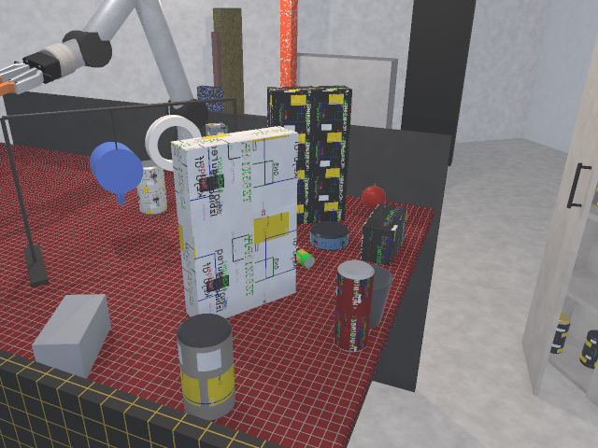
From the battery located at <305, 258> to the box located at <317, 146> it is 27.7 centimeters.
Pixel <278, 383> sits 68.6 centimeters from the camera.
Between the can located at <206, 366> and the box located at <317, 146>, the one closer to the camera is the can.
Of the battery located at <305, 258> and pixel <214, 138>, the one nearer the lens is pixel <214, 138>.
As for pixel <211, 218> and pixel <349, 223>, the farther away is pixel <349, 223>.
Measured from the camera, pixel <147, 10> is 116.4 centimeters away.
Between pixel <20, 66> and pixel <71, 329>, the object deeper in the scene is pixel <20, 66>.
